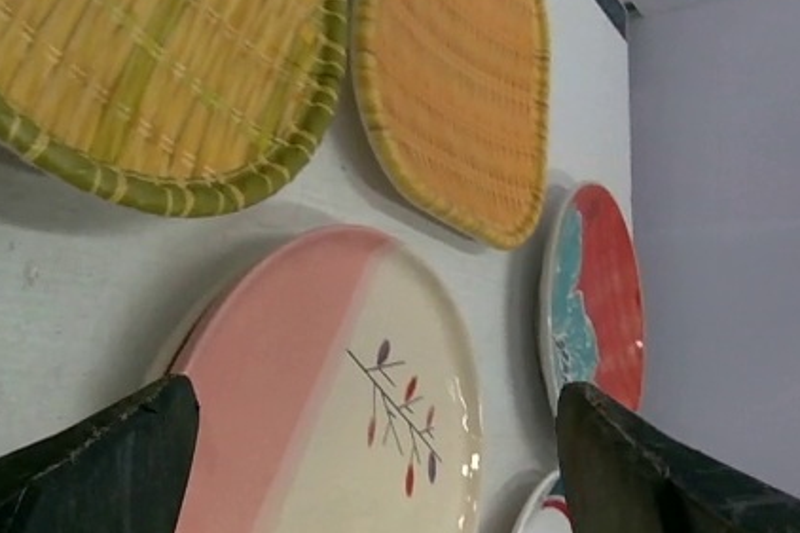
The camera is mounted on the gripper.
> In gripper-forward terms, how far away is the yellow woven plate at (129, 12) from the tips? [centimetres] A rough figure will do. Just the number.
12
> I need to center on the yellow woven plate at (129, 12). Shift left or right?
left
